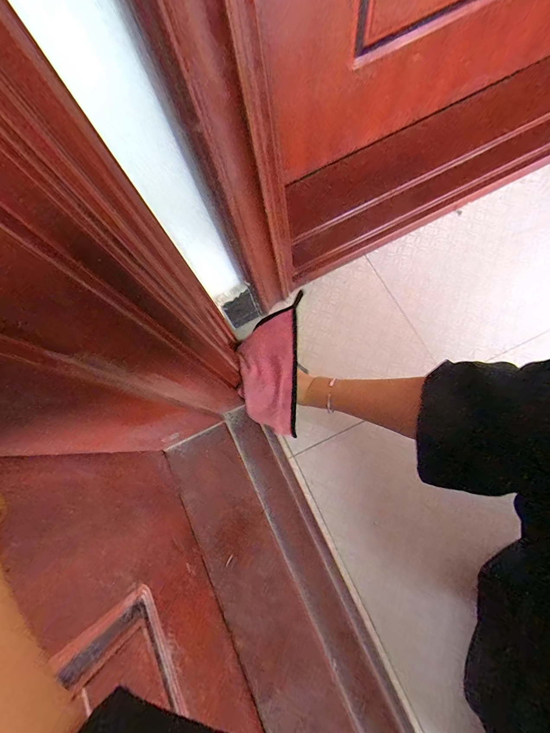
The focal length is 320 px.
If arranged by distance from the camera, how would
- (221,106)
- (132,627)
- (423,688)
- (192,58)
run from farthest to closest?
(423,688) → (132,627) → (221,106) → (192,58)

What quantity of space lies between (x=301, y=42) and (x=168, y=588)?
93.8 centimetres

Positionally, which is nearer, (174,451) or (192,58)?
(192,58)

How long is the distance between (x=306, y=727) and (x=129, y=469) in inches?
18.03

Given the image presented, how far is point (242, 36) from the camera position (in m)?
0.255

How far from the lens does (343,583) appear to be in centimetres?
55.1

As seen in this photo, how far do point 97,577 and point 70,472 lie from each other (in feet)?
0.360

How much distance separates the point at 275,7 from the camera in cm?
57.3

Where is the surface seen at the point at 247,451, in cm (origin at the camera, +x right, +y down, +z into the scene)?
(-5.0, 15.6, 59.2)

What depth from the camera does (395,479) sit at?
23.06 inches

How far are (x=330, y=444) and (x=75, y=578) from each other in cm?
43.7

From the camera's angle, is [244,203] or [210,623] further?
[210,623]

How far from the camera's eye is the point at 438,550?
22.08 inches

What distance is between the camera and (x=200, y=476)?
567 millimetres

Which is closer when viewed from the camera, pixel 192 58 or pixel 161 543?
pixel 192 58

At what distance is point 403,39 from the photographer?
1.900ft

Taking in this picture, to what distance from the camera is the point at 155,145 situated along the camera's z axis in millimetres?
309

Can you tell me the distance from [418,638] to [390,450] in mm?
312

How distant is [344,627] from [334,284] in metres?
0.627

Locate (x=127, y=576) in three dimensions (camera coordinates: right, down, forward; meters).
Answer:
(-0.167, 0.237, 0.365)

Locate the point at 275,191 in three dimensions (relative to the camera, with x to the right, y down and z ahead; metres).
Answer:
(0.000, -0.228, 0.420)

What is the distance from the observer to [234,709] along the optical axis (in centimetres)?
45.4

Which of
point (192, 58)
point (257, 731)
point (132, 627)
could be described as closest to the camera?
point (192, 58)
